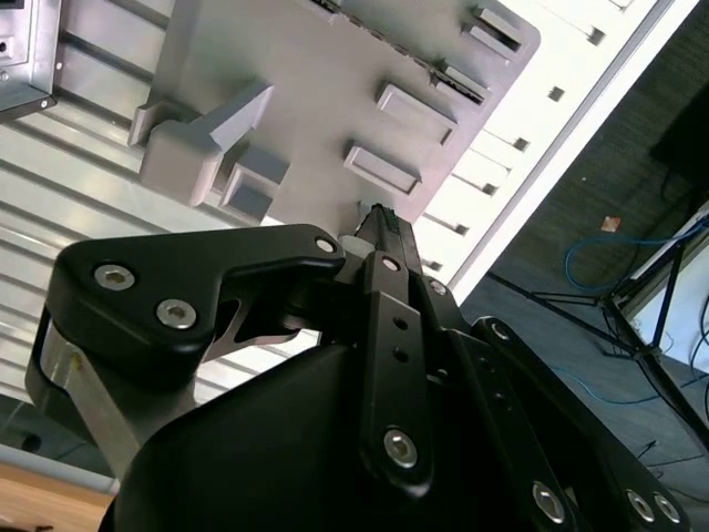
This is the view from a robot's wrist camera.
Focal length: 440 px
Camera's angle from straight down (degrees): 32
